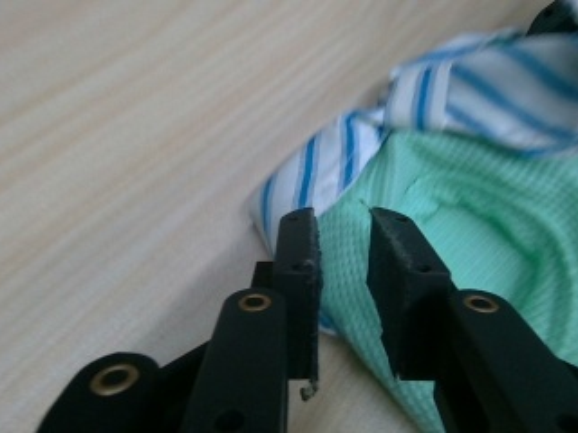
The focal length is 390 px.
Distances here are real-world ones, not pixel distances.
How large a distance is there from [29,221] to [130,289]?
0.044 m

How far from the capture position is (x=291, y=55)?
0.176m

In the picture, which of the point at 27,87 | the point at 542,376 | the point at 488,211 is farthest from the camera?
the point at 27,87

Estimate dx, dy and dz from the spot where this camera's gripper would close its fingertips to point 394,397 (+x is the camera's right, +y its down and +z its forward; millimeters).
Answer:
(17, 48, 4)

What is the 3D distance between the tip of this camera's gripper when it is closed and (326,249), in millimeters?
5

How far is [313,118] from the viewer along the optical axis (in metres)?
0.162

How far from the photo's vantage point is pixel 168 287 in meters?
0.130

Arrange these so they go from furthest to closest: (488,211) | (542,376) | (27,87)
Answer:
(27,87) → (488,211) → (542,376)

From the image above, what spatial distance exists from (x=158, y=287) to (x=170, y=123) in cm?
6.6

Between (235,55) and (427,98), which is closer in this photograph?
(427,98)

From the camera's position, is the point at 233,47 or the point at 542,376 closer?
the point at 542,376

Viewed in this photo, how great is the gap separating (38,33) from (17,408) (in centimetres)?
14.9

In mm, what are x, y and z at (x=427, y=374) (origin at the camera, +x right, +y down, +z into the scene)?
(26, 30, 73)

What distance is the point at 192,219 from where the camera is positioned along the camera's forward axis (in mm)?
140

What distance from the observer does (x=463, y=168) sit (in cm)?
13.1

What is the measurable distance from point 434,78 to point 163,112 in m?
0.105

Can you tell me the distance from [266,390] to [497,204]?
109 mm

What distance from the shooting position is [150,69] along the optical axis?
0.168m

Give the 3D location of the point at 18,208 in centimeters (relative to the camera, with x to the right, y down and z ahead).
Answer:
(-9.3, -0.3, 13.9)

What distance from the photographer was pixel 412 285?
72 mm

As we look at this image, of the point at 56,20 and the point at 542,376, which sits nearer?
the point at 542,376

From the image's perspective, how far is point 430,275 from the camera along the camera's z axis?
0.072 metres

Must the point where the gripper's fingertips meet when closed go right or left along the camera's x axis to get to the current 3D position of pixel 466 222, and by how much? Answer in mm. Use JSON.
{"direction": "right", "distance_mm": 48}

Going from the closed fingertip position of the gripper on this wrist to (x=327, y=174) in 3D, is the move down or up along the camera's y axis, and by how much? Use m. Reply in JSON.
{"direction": "up", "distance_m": 0.021}

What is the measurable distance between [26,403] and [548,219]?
0.161m

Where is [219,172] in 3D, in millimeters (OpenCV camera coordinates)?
(-26, -17, 149)

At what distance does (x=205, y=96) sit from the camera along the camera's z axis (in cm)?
16.3
